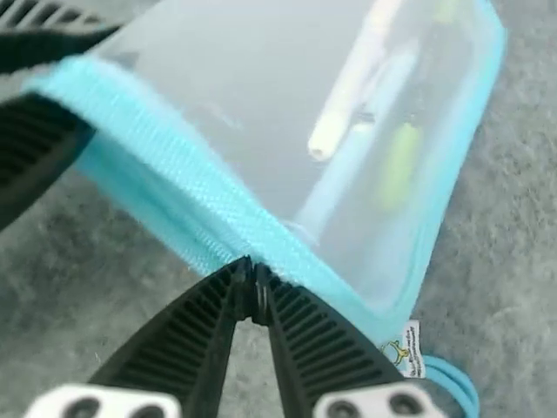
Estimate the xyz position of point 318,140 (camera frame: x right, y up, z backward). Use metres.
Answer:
(0.015, 0.031, -0.177)

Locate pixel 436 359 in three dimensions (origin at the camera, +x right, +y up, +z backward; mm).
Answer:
(79, -79, -207)

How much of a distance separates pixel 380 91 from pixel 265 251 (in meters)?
0.12

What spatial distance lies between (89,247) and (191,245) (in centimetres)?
8.2

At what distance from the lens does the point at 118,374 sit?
3.11 inches

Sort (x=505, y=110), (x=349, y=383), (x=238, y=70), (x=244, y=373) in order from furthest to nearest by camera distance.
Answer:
(x=505, y=110)
(x=244, y=373)
(x=238, y=70)
(x=349, y=383)

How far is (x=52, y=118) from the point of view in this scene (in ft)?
0.33

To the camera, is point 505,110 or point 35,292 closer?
point 35,292

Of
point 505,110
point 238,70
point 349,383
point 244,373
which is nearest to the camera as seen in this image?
point 349,383

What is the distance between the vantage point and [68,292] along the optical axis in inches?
7.09

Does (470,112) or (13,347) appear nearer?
(13,347)

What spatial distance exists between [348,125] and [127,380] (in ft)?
0.46

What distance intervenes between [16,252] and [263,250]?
0.438 ft

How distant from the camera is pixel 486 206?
0.725ft

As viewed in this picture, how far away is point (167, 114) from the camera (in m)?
0.10

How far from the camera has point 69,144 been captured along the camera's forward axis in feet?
0.33

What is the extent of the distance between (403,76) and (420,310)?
121 millimetres

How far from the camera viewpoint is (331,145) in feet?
0.58

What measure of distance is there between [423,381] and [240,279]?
0.15 m

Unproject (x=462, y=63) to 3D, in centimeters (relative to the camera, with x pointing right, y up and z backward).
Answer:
(9.1, 7.6, -20.5)

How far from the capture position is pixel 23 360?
0.17m

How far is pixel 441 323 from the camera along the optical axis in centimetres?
21.1

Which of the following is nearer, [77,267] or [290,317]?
[290,317]
